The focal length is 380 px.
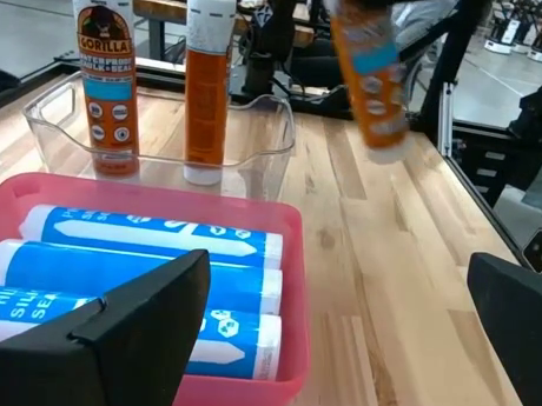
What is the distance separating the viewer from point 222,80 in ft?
1.415

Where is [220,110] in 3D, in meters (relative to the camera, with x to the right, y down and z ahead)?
(-0.057, -0.108, 0.454)

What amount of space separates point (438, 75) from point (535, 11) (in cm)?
429.2

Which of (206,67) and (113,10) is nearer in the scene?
(113,10)

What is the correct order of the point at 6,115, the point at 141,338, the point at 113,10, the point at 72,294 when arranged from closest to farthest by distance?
1. the point at 141,338
2. the point at 72,294
3. the point at 113,10
4. the point at 6,115

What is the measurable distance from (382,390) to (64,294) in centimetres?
24.9

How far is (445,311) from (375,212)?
175 millimetres

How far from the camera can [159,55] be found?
176.9 cm

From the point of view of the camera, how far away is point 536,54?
386.7 cm

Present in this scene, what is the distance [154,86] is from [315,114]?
1.058 ft

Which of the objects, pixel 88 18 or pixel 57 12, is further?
pixel 57 12

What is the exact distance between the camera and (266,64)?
74.7cm

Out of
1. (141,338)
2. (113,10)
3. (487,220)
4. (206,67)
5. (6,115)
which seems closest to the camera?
(141,338)

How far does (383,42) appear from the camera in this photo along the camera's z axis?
295mm

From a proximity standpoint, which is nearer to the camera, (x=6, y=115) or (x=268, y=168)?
(x=268, y=168)

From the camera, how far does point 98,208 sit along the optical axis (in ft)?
1.214

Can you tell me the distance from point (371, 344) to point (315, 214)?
197 millimetres

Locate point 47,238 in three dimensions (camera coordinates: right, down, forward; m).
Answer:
(-0.183, 0.029, 0.336)

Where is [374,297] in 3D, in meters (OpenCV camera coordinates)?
(0.105, 0.096, 0.377)

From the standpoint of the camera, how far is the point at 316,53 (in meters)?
2.300

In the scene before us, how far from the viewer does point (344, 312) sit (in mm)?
356

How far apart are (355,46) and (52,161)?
0.984 ft

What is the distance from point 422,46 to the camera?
2.306 ft
